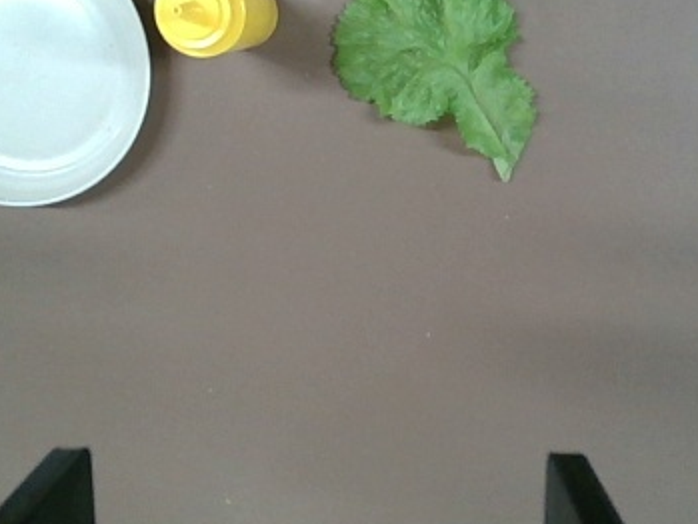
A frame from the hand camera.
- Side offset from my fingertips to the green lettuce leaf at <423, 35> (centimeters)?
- About 4.5 cm to the right.
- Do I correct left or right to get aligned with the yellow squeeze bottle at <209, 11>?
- Left, as far as I can tell.
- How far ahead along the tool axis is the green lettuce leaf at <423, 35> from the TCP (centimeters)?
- Something like 37.3 cm.
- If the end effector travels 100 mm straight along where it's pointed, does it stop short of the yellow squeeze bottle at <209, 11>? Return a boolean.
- true
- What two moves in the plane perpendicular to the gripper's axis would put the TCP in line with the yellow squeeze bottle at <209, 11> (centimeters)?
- Move the gripper 7.1 cm to the left and 12.2 cm up.
